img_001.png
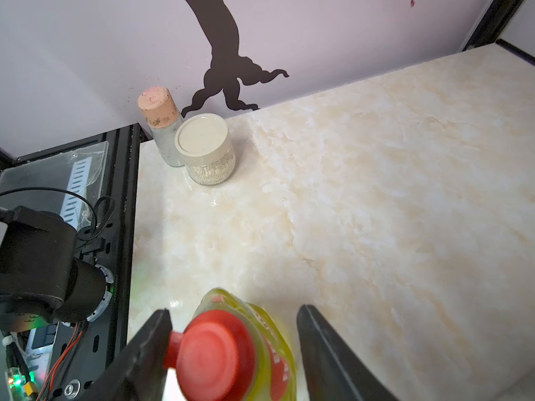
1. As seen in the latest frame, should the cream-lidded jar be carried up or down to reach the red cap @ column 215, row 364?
Down.
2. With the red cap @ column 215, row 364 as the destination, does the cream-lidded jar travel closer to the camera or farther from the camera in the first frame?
Closer.
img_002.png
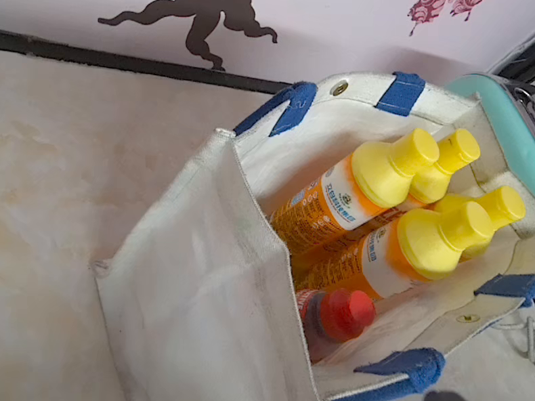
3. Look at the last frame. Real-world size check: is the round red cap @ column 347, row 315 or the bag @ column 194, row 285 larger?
The bag.
